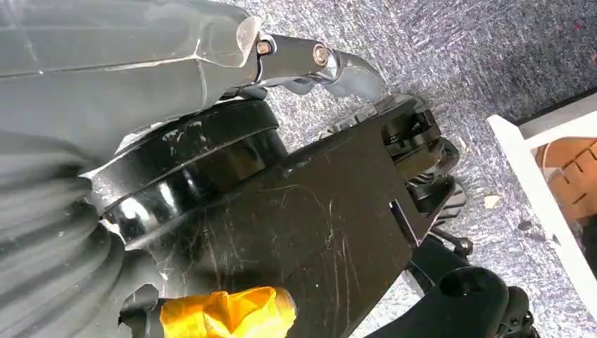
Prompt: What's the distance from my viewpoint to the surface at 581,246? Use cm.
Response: 32.7 centimeters

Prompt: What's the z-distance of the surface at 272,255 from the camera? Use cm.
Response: 12.1 centimeters

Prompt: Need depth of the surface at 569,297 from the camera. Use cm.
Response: 37.3 centimeters

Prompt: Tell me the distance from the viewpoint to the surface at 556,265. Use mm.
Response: 372 millimeters

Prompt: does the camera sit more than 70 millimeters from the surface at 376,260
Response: Yes

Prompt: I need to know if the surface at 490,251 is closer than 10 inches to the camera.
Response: No

